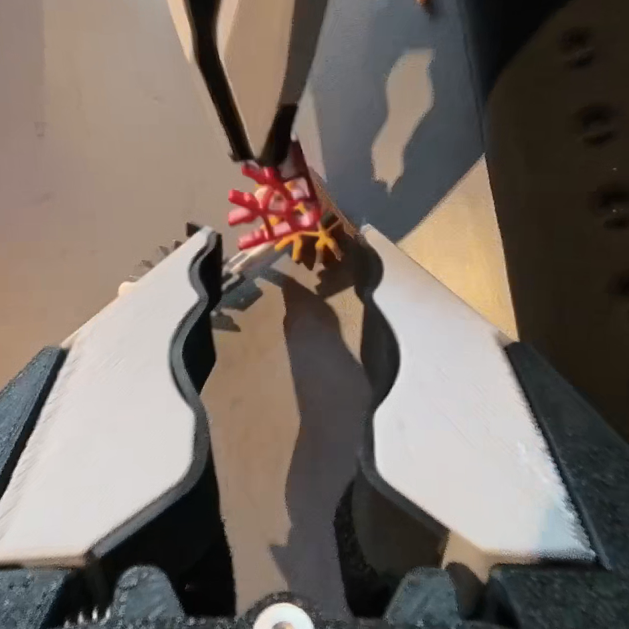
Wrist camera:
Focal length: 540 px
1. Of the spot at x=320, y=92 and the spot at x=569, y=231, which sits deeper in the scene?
spot at x=320, y=92
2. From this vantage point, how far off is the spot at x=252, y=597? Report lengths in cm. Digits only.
17.4
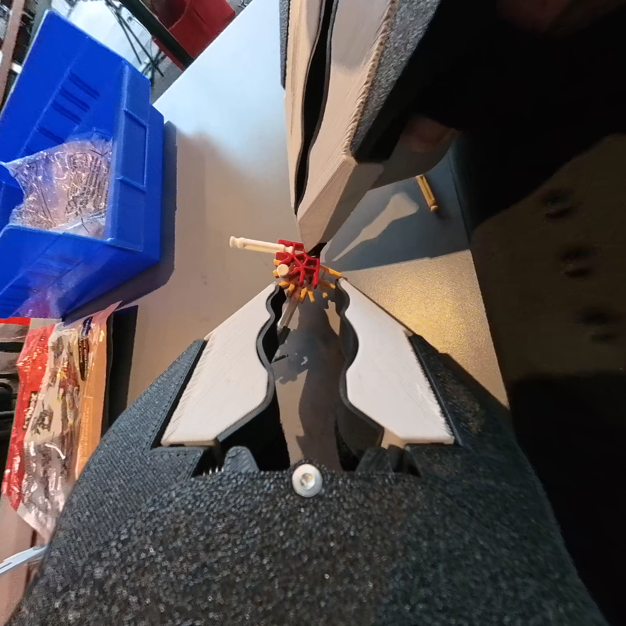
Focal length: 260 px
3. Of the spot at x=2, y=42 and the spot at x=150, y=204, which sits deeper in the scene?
spot at x=2, y=42
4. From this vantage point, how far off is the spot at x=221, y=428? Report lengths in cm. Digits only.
6.5
